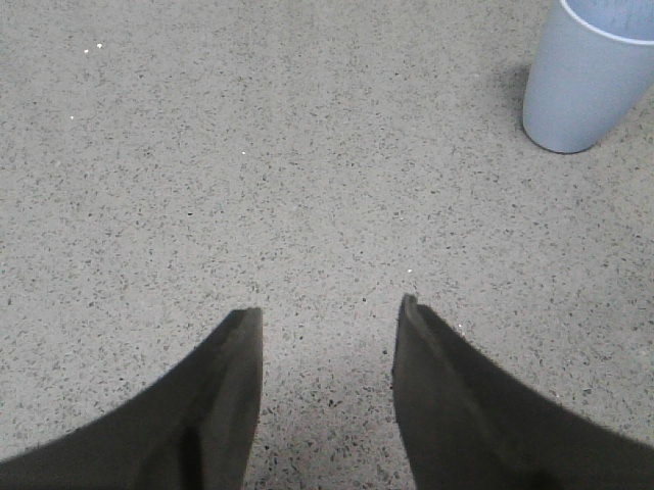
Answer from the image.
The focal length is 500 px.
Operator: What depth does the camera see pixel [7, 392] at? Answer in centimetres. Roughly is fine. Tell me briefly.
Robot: It's roughly 27 cm from the lens.
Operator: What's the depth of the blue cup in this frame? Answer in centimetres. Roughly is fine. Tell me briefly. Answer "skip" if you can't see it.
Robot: Its depth is about 29 cm.
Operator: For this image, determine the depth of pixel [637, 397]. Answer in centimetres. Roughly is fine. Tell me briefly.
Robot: The camera is 27 cm from pixel [637, 397].
